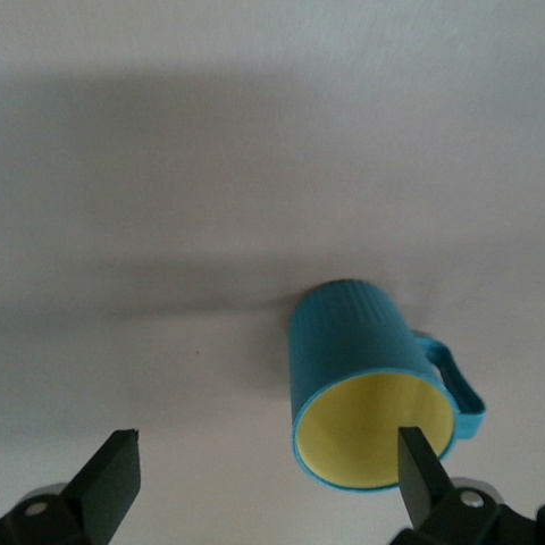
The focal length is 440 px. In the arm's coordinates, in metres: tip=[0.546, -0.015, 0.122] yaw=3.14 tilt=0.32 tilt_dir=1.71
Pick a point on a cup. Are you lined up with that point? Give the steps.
Cup: pixel (365, 374)
Going straight down, the gripper lands at: (268, 282)
Offset right in the image ~ 0.043 m
Offset up in the image ~ -0.001 m
Image right, in the arm's axes = (cos(yaw), sin(yaw)) = (cos(3.14), sin(3.14)) = (-1.000, 0.002)
Image up, in the arm's axes = (-sin(yaw), cos(yaw)) = (-0.002, -1.000)
Move = offset right * image right + offset up * image up = 0.043 * (-1.000, 0.002) + (-0.001) * (-0.002, -1.000) = (-0.043, 0.001) m
Target = tip + move = (0.546, -0.015) + (-0.043, 0.001) = (0.503, -0.014) m
Distance to move = sqrt((-0.043)**2 + 0.001**2) = 0.043 m
Lined up (within 0.02 m)? 0.043 >= 0.02, so no
